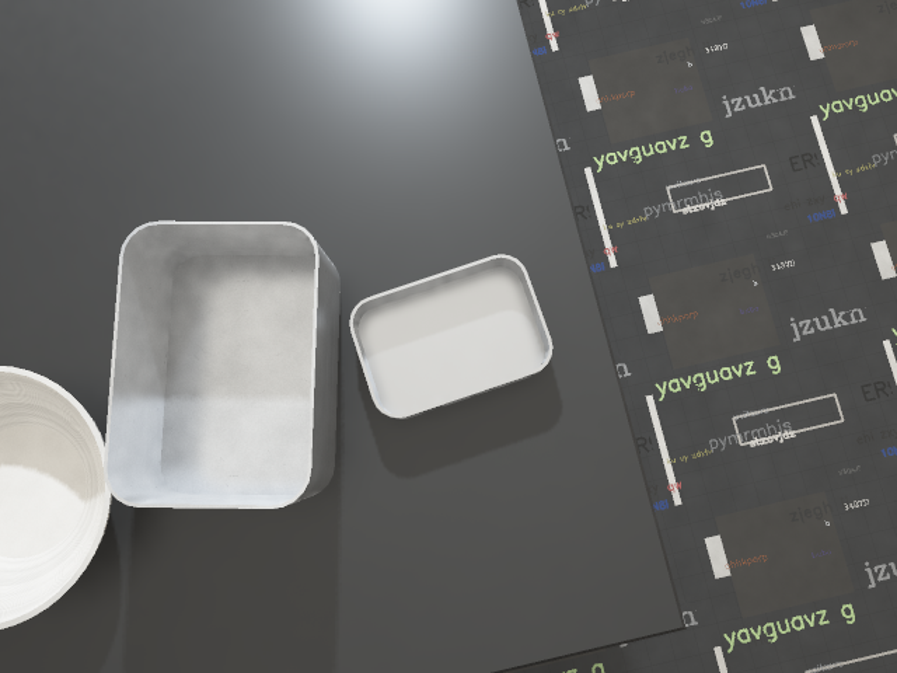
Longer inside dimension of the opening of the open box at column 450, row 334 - 0.092 metres
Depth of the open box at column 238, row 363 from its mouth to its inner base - 0.057 metres
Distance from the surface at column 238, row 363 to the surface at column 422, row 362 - 0.099 metres
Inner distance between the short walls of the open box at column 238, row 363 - 0.129 metres
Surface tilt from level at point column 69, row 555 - 46 deg
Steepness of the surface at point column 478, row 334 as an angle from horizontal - 0 deg
